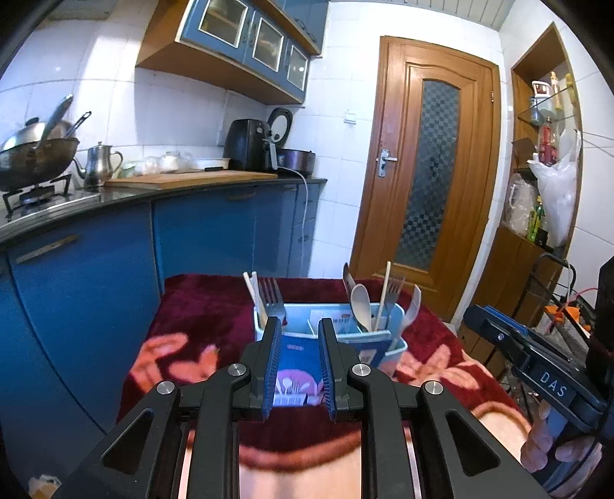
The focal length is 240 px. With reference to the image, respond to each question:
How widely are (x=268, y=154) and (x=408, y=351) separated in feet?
3.54

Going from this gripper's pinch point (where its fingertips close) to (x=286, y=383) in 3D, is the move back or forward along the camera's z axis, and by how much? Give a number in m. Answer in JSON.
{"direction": "forward", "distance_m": 0.105}

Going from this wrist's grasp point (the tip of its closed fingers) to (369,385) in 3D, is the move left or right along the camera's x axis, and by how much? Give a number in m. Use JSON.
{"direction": "right", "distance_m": 0.022}

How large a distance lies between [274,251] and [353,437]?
1.01 m

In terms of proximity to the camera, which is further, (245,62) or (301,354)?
(245,62)

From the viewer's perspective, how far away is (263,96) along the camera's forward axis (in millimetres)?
1242

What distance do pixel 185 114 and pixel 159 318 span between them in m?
1.07

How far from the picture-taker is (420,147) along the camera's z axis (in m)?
1.21

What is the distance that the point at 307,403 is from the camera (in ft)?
0.84

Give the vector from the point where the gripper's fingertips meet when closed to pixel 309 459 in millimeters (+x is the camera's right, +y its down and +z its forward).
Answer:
(8, 172, 55)

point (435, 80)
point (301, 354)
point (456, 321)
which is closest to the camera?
point (301, 354)

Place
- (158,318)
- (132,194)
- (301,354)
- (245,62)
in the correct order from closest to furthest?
(301,354) < (158,318) < (132,194) < (245,62)

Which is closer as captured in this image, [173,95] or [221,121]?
[173,95]

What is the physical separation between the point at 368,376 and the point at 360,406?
0.01 metres

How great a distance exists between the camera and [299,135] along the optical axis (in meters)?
1.49

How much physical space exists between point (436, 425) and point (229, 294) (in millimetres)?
458

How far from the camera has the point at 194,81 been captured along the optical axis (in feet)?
2.81

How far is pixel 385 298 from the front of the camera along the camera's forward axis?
1.001 ft

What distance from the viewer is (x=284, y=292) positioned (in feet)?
1.68

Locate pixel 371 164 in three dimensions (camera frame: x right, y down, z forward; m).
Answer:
(0.441, -0.622, 1.368)

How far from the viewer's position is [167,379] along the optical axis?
258 mm

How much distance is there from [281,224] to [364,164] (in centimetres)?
71.6

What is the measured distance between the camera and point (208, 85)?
3.112 feet

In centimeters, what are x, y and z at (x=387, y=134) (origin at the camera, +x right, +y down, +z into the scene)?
(53.3, -79.8, 125.9)

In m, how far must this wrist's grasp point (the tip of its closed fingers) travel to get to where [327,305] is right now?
0.16

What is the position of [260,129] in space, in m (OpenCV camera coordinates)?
(-0.208, -0.668, 1.043)

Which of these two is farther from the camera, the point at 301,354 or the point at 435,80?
the point at 435,80
